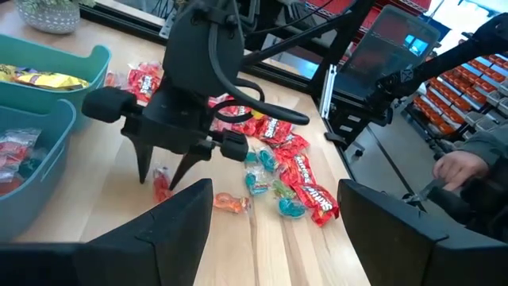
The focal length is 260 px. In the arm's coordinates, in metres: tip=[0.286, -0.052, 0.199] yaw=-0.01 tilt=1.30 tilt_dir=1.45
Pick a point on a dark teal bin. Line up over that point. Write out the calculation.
Dark teal bin: pixel (24, 202)
Where the gripper would land: below the image
Gap right in the image ≈ -0.156 m
Gap up in the image ≈ 0.061 m
Image right, in the arm's axes = (cos(yaw), sin(yaw)) = (cos(-0.01), sin(-0.01)) = (1.000, -0.010)
Image up, in the arm's axes = (-sin(yaw), cos(yaw)) = (0.010, 1.000)
Move = gap right · image right + gap up · image up = -0.156 · (1.000, -0.010) + 0.061 · (0.010, 1.000) = (-0.155, 0.063) m
Goal = tip + move = (0.286, -0.052) + (-0.155, 0.063) = (0.131, 0.011) m
Length of the move = √((-0.155)² + 0.063²) = 0.167 m
Lined up before the move (within 0.02 m)? 0.167 ≥ 0.02, so no
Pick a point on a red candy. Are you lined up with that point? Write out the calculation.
Red candy: pixel (314, 195)
Where the gripper would land: below the image
Gap right in the image ≈ 0.163 m
Gap up in the image ≈ 0.206 m
Image right, in the arm's axes = (cos(yaw), sin(yaw)) = (cos(-0.01), sin(-0.01)) = (1.000, -0.010)
Image up, in the arm's axes = (-sin(yaw), cos(yaw)) = (0.010, 1.000)
Move = gap right · image right + gap up · image up = 0.163 · (1.000, -0.010) + 0.206 · (0.010, 1.000) = (0.165, 0.204) m
Goal = tip + move = (0.286, -0.052) + (0.165, 0.204) = (0.451, 0.152) m
Length of the move = √(0.165² + 0.204²) = 0.262 m
Lined up (within 0.02 m)? 0.262 ≥ 0.02, so no
